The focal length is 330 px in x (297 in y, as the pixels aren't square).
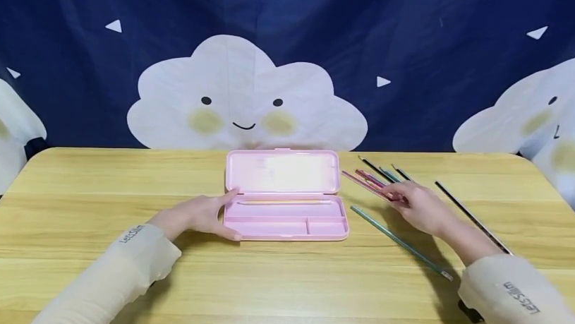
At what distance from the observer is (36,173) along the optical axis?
58.2cm

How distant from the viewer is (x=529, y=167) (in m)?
0.679

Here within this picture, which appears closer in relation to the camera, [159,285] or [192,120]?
[159,285]

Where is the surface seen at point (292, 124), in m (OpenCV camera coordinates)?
(0.008, -0.080, 0.638)

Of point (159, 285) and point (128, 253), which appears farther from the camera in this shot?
point (159, 285)

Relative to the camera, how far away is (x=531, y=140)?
720 mm

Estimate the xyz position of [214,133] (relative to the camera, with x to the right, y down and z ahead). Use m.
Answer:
(-0.144, -0.062, 0.640)

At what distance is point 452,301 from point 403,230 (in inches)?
4.93

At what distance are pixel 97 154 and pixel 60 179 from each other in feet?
0.294

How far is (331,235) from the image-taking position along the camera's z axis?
0.533 metres

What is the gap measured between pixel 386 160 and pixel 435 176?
0.091 meters

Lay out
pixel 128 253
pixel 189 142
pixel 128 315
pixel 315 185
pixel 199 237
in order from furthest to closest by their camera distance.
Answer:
pixel 189 142 → pixel 315 185 → pixel 199 237 → pixel 128 315 → pixel 128 253

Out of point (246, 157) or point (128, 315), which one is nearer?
point (128, 315)

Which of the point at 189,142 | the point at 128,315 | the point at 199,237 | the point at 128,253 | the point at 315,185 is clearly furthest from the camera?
the point at 189,142

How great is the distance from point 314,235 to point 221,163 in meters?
0.244

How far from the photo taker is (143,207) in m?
0.564

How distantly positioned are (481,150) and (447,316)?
403 millimetres

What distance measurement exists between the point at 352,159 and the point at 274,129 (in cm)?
16.9

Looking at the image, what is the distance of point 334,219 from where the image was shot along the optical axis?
558mm

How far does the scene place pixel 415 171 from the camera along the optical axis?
65.8 centimetres

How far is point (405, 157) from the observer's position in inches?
27.15

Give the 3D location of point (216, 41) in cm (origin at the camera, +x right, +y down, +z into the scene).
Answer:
(-10.9, -20.3, 49.9)

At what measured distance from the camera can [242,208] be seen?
0.561m
